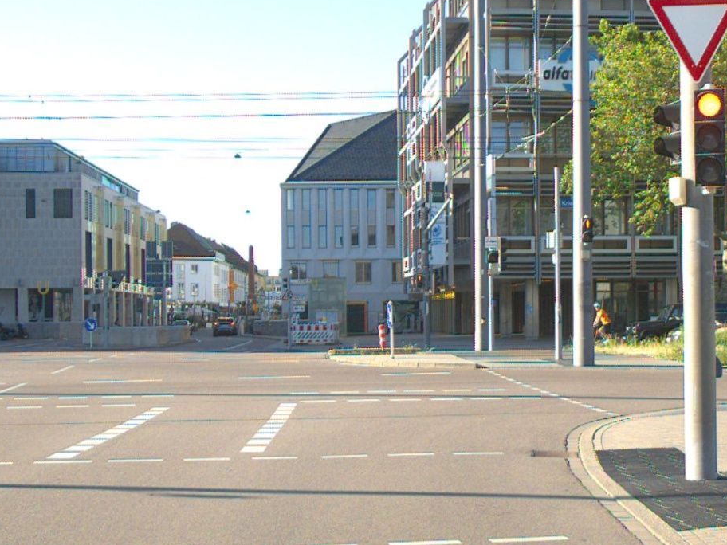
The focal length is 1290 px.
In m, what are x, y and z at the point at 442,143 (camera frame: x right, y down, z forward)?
(4.09, -6.40, 67.07)

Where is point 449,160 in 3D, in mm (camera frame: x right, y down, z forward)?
(4503, -5574, 67091)

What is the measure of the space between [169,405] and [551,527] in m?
11.8

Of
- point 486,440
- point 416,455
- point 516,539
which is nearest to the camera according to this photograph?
point 516,539

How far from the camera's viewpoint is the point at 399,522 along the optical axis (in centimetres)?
902

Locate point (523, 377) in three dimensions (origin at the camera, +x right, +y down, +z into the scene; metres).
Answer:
(3.18, 1.99, 25.46)

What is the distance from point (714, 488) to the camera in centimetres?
1050

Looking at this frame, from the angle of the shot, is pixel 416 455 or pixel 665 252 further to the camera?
pixel 665 252

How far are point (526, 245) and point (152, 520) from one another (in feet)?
191

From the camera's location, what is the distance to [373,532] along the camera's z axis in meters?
8.73

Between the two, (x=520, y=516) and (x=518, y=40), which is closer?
(x=520, y=516)

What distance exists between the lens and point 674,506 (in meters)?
9.71

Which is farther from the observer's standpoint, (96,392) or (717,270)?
(717,270)

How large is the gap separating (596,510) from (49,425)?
9.22m

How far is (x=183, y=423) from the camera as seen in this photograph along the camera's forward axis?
17.0 meters

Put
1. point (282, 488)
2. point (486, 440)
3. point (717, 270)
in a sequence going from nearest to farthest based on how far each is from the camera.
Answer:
1. point (282, 488)
2. point (486, 440)
3. point (717, 270)

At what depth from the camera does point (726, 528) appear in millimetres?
8591

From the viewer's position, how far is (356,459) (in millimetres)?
12806

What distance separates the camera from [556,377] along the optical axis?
25296 millimetres

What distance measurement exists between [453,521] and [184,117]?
29085 mm

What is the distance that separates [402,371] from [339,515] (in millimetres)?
18237

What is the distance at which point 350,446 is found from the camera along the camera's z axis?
13.9 metres

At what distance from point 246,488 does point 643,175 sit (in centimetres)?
5265
